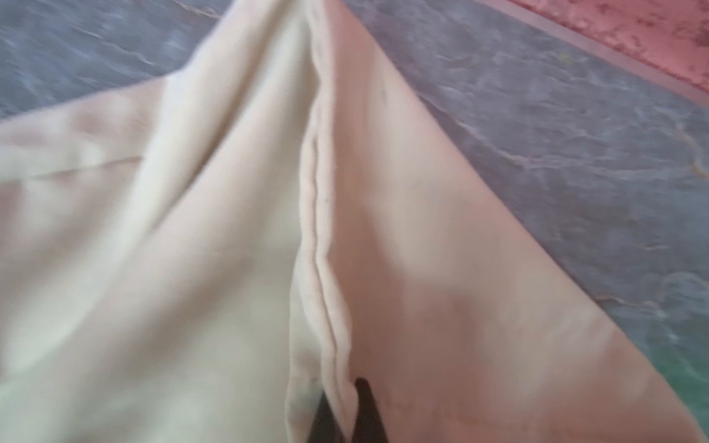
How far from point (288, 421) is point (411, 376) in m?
0.038

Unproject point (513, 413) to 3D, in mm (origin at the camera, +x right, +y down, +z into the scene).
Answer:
(48, 55, 107)

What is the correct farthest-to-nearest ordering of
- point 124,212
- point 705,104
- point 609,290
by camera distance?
point 705,104
point 609,290
point 124,212

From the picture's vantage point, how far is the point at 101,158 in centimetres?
9.8

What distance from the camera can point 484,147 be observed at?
0.431ft

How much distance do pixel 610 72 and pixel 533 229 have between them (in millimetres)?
82

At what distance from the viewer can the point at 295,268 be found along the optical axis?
0.102m

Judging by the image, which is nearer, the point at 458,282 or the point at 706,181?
the point at 458,282

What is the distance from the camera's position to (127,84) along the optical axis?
0.369 feet

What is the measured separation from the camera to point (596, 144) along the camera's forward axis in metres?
0.140

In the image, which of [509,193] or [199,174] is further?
[509,193]

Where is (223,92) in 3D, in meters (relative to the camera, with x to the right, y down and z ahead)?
(-0.042, -0.038, 0.104)

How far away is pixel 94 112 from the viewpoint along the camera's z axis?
10.2 cm

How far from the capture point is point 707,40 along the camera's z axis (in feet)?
0.517

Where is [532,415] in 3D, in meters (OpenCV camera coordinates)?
(0.054, 0.055, 0.108)

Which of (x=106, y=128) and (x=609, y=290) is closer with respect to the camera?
(x=106, y=128)

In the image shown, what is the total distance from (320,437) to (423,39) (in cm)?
13.5

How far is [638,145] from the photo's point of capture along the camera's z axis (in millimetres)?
143

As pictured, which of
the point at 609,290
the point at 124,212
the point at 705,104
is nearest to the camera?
the point at 124,212

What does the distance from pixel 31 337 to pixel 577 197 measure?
0.176 meters

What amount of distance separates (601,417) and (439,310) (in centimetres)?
5.9

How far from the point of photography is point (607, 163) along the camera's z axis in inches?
5.47

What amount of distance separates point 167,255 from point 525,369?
112 millimetres
